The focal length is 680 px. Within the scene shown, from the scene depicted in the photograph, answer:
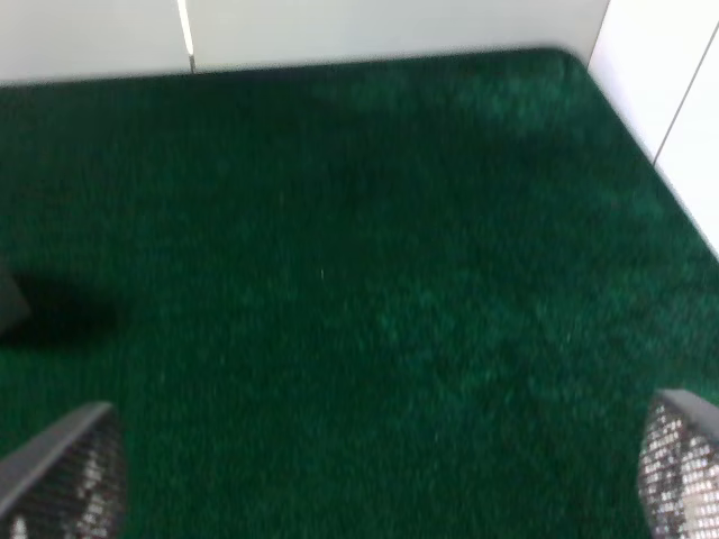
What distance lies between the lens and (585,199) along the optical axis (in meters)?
0.542

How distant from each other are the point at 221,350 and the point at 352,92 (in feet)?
0.965

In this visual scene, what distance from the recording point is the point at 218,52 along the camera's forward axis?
65.2 centimetres

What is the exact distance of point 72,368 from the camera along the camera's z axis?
0.428 meters

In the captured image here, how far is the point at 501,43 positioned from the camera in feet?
2.256

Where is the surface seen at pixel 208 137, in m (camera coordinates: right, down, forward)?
(-0.129, -0.112, 0.578)

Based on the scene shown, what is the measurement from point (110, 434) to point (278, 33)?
1.961 feet

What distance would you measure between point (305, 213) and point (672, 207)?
286mm

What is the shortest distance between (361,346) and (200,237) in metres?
0.151

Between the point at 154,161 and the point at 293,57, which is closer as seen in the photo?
the point at 154,161

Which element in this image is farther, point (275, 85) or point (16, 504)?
point (275, 85)

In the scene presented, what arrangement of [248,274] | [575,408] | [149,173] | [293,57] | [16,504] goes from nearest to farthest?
[16,504]
[575,408]
[248,274]
[149,173]
[293,57]

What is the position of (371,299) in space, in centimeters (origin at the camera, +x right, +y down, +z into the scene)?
(0.6, 2.0, 47.0)

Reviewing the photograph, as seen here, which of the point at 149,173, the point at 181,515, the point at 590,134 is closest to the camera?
the point at 181,515

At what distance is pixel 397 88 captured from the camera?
0.632 metres

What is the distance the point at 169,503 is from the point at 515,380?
21.6 cm

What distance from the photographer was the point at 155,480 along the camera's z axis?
1.258 feet

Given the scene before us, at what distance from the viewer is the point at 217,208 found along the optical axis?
0.524 meters

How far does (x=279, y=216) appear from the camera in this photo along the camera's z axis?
0.520 metres

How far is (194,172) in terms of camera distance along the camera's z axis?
54.9 centimetres

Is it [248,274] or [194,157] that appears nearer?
[248,274]

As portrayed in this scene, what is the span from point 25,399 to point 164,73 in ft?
1.120

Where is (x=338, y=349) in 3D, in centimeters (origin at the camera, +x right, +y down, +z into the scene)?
(-1.5, 5.2, 44.2)
